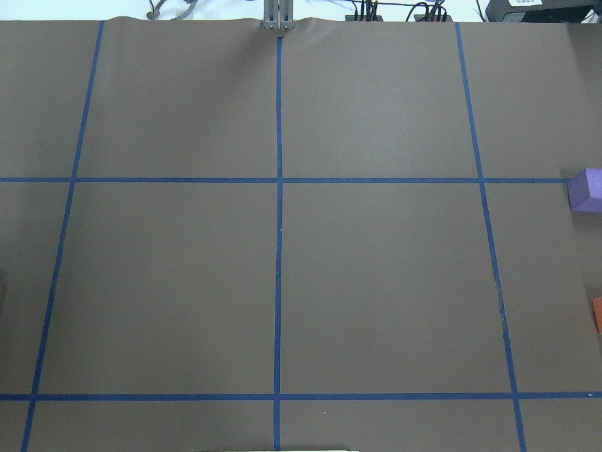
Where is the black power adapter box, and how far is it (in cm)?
(498, 11), 114.1 cm
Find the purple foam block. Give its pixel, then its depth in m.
(589, 190), 0.839 m
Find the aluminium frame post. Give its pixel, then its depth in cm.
(278, 15), 98.6 cm
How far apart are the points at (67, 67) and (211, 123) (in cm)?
34.7
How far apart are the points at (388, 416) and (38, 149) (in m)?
0.83
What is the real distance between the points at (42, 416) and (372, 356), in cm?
54.9
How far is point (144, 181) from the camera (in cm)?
89.6
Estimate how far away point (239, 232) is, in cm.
86.1
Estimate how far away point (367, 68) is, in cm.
99.6
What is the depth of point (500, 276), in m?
0.83
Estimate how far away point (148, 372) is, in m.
0.77
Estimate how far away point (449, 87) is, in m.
0.98
